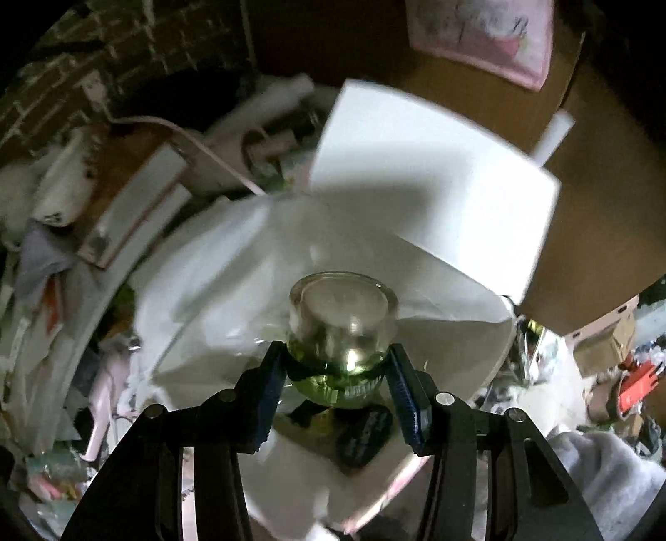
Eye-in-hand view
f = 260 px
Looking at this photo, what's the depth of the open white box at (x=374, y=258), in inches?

Close to 6.4 inches.

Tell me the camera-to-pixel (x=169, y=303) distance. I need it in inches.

The depth is 5.1 inches.

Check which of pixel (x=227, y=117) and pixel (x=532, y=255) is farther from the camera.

Pixel (x=227, y=117).

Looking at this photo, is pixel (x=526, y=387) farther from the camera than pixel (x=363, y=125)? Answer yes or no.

yes

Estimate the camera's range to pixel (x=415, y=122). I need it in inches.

4.0 inches or so.

